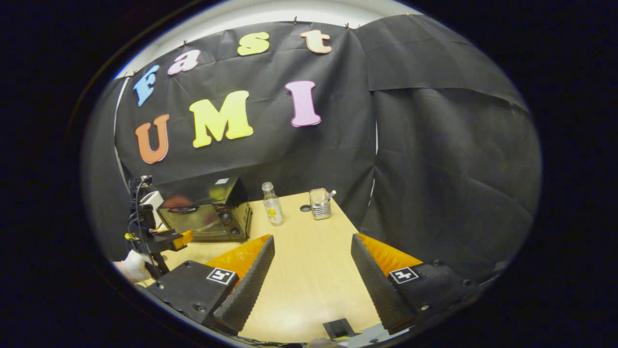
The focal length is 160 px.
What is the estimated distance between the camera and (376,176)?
102.8cm

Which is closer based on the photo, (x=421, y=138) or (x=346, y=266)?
(x=346, y=266)

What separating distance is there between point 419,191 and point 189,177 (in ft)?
4.223

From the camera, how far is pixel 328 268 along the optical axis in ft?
1.170

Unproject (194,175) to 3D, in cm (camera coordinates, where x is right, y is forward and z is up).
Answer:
(-65.1, 69.0, 1.5)

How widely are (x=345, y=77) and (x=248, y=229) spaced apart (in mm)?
1070

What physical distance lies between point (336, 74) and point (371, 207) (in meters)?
1.102

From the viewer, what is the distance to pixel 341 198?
102.7 centimetres

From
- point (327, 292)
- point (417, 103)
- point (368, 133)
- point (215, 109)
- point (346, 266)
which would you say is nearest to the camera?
point (327, 292)

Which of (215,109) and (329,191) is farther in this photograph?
(329,191)

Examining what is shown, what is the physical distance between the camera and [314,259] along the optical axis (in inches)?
15.52

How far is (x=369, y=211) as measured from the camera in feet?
3.727

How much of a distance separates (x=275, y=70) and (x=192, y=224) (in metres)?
0.939

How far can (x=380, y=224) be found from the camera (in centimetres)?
107.3

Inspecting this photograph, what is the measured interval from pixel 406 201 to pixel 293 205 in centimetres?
67.0

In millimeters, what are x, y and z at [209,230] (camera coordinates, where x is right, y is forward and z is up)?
(-356, 435, -211)

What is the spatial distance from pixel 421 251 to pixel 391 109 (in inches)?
39.69

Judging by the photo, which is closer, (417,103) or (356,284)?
(356,284)

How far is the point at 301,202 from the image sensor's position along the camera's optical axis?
0.711m

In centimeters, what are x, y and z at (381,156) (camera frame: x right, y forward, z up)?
(47.8, 94.0, 16.4)

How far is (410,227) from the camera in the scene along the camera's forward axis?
77.1 centimetres

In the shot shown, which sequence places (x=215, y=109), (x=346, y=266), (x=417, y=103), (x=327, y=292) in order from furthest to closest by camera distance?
1. (x=215, y=109)
2. (x=417, y=103)
3. (x=346, y=266)
4. (x=327, y=292)

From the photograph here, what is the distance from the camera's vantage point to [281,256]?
40.8 cm
